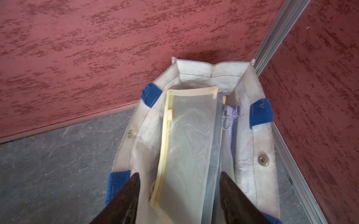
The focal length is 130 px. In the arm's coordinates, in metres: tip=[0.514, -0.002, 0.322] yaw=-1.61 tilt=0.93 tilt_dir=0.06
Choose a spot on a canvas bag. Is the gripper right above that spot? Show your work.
Canvas bag: pixel (194, 67)
Where the gripper would land: (187, 179)
Error right in the picture ≈ 0.020 m
Error up in the picture ≈ 0.176 m
Picture right, in the arm's axes = (cos(yaw), sin(yaw)) = (cos(-1.61), sin(-1.61)) = (-0.039, -0.999)
Picture up, in the arm's axes = (-sin(yaw), cos(yaw)) = (0.999, -0.039)
Move = error right × picture right + error up × picture up = 0.020 × (-0.039, -0.999) + 0.176 × (0.999, -0.039) = (0.175, -0.027) m
New position = tip + move = (0.514, -0.002) + (0.175, -0.027) = (0.689, -0.029) m
Distance to move = √(0.175² + (-0.027)²) = 0.177 m
Lined up (within 0.02 m)? 0.177 ≥ 0.02, so no
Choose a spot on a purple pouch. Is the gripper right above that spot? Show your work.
Purple pouch: pixel (231, 116)
Where the gripper would land: (187, 179)
Error right in the picture ≈ 0.081 m
Error up in the picture ≈ 0.094 m
Picture right, in the arm's axes = (cos(yaw), sin(yaw)) = (cos(-1.61), sin(-1.61)) = (-0.039, -0.999)
Picture up, in the arm's axes = (-sin(yaw), cos(yaw)) = (0.999, -0.039)
Move = error right × picture right + error up × picture up = 0.081 × (-0.039, -0.999) + 0.094 × (0.999, -0.039) = (0.091, -0.085) m
New position = tip + move = (0.514, -0.002) + (0.091, -0.085) = (0.605, -0.087) m
Distance to move = √(0.091² + (-0.085)²) = 0.125 m
Lined up (within 0.02 m)? 0.125 ≥ 0.02, so no
